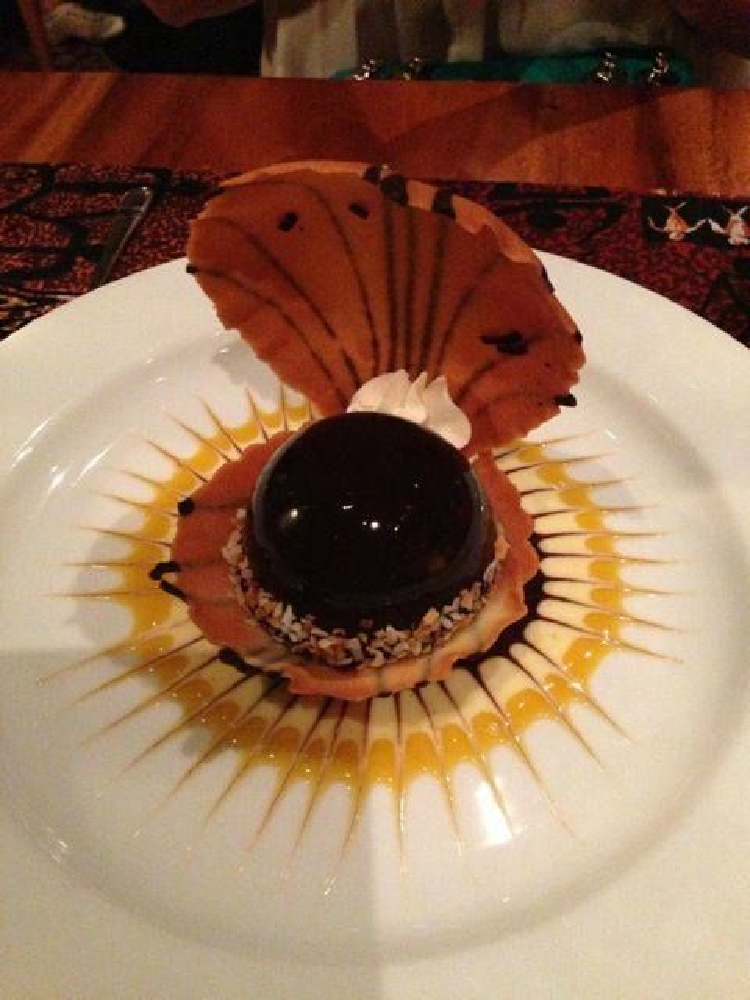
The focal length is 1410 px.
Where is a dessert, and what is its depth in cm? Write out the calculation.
Location: (375, 463)
Edge pixels: (347, 697), (389, 172)
Apparent span = √((389 − 347)² + (697 − 172)²) = 527 px
Real span ≈ 14.0 cm
Depth = focal length × real span / apparent span = 1410 × 14.0 / 527 = 37.5 cm
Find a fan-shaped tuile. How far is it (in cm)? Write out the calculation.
Location: (385, 292)
Edge pixels: (200, 217), (578, 367)
Apparent span = √((578 − 200)² + (367 − 217)²) = 407 px
Real span ≈ 11.1 cm
Depth = focal length × real span / apparent span = 1410 × 11.1 / 407 = 38.5 cm
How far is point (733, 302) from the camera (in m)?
0.468
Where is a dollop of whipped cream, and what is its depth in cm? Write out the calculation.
Location: (414, 403)
Edge pixels: (360, 386), (471, 425)
Apparent span = √((471 − 360)² + (425 − 386)²) = 118 px
Real span ≈ 3.3 cm
Depth = focal length × real span / apparent span = 1410 × 3.3 / 118 = 39.4 cm
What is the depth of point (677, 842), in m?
0.332
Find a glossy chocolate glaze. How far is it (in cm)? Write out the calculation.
Location: (369, 522)
Edge pixels: (247, 525), (491, 519)
Apparent span = √((491 − 247)² + (525 − 519)²) = 244 px
Real span ≈ 6.3 cm
Depth = focal length × real span / apparent span = 1410 × 6.3 / 244 = 36.4 cm
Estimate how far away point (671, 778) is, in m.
0.350
